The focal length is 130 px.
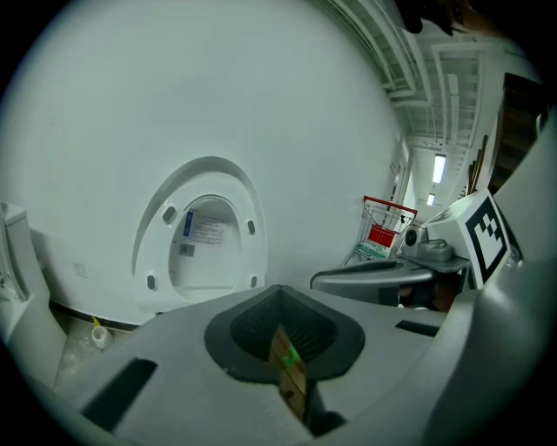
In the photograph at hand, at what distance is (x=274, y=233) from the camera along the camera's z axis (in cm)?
66.9

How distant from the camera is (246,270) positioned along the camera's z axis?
1.322ft

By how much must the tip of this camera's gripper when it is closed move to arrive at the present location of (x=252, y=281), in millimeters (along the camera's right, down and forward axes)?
(-95, 148, 299)

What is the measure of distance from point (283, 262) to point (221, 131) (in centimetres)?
72.6

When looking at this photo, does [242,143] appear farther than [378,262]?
Yes

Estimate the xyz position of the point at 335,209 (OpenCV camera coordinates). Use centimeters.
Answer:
(39.4, -8.2, 88.1)

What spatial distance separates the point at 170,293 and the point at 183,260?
0.406ft

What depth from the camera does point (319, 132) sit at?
0.633 meters

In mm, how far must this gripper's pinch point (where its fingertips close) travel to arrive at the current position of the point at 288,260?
702

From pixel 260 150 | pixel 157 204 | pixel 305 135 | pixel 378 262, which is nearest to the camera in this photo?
pixel 378 262

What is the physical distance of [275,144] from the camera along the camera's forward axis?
0.531 m

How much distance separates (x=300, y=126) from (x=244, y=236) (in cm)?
58.0

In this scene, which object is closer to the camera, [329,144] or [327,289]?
[327,289]

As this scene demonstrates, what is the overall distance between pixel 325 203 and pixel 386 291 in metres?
0.789

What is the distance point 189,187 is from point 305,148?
56.1 centimetres

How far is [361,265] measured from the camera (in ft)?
0.467

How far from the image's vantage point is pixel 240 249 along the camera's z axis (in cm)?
48.9

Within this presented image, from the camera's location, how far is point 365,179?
100.2cm

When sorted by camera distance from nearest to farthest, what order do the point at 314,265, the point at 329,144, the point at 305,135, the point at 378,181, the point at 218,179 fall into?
the point at 218,179
the point at 305,135
the point at 329,144
the point at 314,265
the point at 378,181

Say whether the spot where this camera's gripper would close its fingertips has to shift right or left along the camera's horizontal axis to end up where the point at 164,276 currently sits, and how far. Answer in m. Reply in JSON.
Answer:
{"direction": "left", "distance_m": 0.312}

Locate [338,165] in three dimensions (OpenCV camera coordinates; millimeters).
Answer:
(389, -360, 779)

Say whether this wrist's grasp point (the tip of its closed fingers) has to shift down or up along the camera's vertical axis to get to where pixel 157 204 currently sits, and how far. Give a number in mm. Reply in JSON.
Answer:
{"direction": "up", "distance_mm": 102}

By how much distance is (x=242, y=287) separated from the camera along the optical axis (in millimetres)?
397

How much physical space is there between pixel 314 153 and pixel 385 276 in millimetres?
714

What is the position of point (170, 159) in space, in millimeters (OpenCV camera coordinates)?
(-380, -214, 357)

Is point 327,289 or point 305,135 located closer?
point 327,289

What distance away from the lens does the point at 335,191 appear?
32.50 inches
